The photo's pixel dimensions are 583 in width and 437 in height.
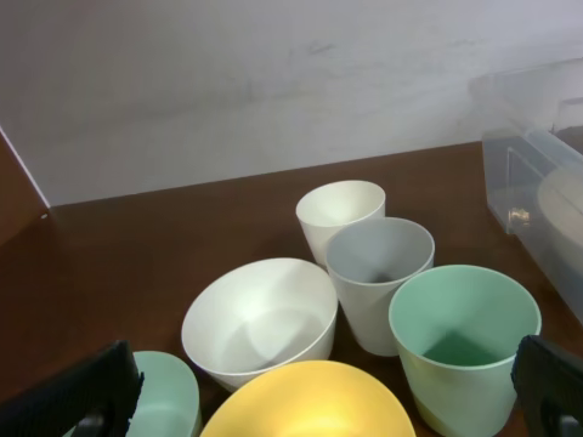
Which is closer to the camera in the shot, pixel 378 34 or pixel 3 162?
pixel 378 34

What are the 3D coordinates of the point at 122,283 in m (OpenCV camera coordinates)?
(-0.191, 0.074, 0.469)

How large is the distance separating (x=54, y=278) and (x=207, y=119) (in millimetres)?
298

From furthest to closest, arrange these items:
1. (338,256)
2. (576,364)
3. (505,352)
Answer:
(338,256) → (505,352) → (576,364)

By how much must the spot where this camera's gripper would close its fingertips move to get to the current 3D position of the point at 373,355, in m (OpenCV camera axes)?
(0.054, 0.070, 0.199)

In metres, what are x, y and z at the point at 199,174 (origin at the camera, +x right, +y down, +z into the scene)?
(-0.149, -0.073, 0.667)

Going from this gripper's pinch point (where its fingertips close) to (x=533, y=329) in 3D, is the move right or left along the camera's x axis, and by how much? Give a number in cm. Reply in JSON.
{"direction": "right", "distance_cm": 11.5}

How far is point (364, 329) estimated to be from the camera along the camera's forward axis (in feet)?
0.902

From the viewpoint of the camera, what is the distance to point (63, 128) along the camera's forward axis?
2.172 feet

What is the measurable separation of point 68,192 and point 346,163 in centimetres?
48.7

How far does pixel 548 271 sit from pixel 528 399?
10.50 inches

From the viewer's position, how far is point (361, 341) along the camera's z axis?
29.2 centimetres

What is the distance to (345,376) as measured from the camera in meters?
0.230

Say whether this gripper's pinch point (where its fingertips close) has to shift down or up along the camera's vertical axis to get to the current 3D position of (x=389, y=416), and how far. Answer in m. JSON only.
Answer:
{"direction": "down", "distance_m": 0.073}

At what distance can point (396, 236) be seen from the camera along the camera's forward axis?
0.298 metres

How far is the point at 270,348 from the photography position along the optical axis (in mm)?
325

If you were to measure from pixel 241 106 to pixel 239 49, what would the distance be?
8.0 cm

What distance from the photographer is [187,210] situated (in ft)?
1.959

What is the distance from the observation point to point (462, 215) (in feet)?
1.371

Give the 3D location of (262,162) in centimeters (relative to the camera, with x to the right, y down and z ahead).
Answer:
(-4.4, -9.0, 64.0)

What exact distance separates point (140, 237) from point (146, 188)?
0.163 metres

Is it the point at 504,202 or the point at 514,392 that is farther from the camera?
the point at 504,202

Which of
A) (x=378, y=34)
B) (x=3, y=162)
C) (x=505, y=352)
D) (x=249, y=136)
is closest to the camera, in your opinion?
(x=505, y=352)

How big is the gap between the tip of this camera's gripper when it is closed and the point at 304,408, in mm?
175

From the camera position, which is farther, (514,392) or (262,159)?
(262,159)

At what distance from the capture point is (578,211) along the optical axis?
0.726ft

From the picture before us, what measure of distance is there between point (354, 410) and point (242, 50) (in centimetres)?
49.1
